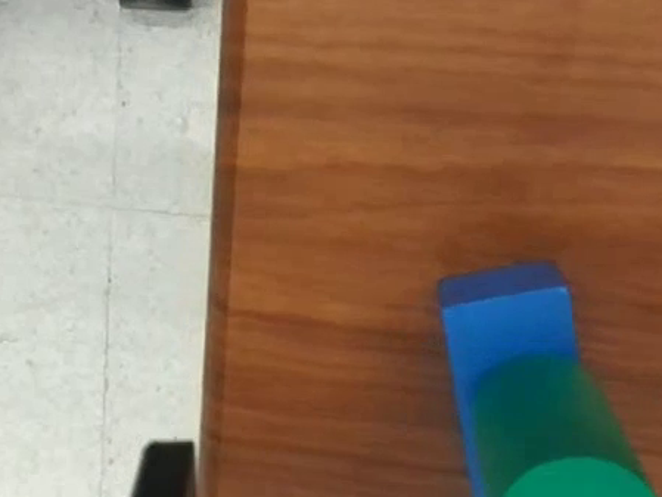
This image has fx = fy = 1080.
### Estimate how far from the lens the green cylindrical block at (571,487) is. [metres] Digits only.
0.180

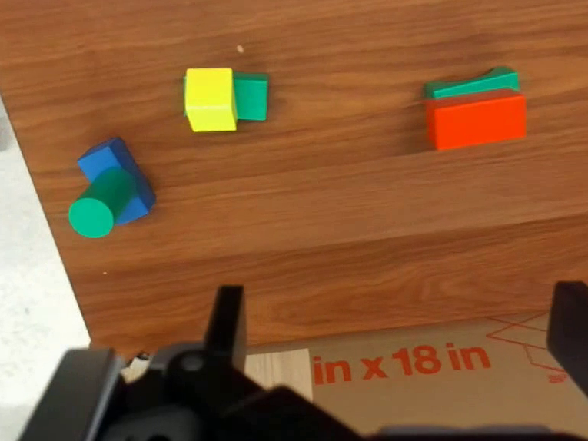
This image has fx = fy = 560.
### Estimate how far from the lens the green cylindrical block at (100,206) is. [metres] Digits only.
0.370

